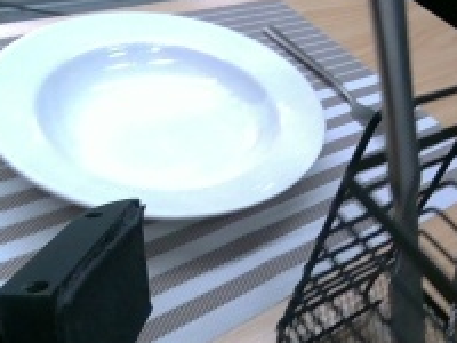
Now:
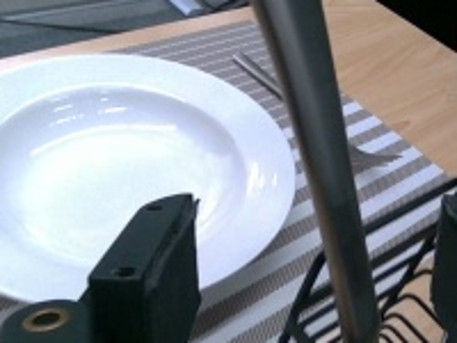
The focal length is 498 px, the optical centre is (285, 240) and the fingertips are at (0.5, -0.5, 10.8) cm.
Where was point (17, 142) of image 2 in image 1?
[75, 83]
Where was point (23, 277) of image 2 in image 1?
[88, 187]
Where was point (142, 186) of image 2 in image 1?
[185, 127]
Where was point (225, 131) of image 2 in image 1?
[260, 86]
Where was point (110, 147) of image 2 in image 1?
[157, 94]
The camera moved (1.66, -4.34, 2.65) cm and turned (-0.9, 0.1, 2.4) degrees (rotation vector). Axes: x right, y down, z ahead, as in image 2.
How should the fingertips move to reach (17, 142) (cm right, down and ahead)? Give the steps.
In image 1: (75, 83)
Lens distortion: small
With the camera's turn undone = (75, 83) rotated by (0.9, -0.1, -2.4) degrees = (66, 83)
Shift in y = 83 - 142 = -59 px
Pixels from centre = 83 - 240 = -157 px
Depth = (focal length * move down - pixels from centre * move ahead) / shift = (498 * (-4.34) - (-157) * 2.65) / (-59) = (-2161.32 - (-416.05)) / (-59) = -1745.27 / (-59) = 29.6 cm
Right of the camera ~ -16.2 cm
Down from the camera ~ -5.8 cm
Offset = (right, down, depth) - fingertips = (-16.2, -5.8, 29.6) - (0.5, -0.5, 10.8) = (-16.7, -5.3, 18.8) cm
If I closed now, would that point be between the fingertips? no
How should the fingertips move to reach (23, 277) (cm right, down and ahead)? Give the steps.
In image 1: (88, 187)
Lens distortion: small
With the camera's turn undone = (88, 187) rotated by (0.9, -0.1, -2.4) degrees = (84, 187)
Shift in y = 187 - 277 = -90 px
Pixels from centre = 187 - 240 = -53 px
Depth = (focal length * move down - pixels from centre * move ahead) / shift = (498 * (-4.34) - (-53) * 2.65) / (-90) = (-2161.32 - (-140.45)) / (-90) = -2020.87 / (-90) = 22.5 cm
Right of the camera = (x - centre x) * depth / focal length = (23 - 285) * 22.5 / 498 = -11.8 cm
Down from the camera = (y - centre y) * depth / focal length = (277 - 240) * 22.5 / 498 = 1.7 cm
Offset = (right, down, depth) - fingertips = (-11.8, 1.7, 22.5) - (0.5, -0.5, 10.8) = (-12.3, 2.2, 11.7) cm
If I closed now, would that point be between the fingertips? no
